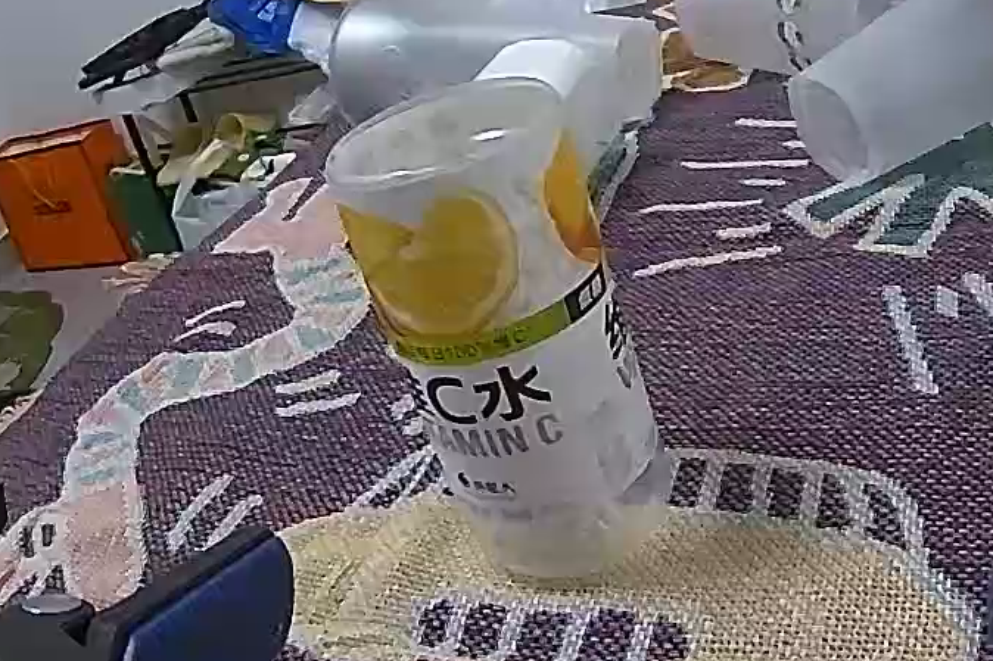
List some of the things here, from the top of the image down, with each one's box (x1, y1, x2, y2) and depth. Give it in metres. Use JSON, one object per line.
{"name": "frosted plastic cup", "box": [326, 78, 659, 579], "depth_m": 0.247}
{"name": "orange fruit", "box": [542, 135, 604, 265], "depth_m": 0.261}
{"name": "orange fruit", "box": [340, 193, 519, 339], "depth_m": 0.250}

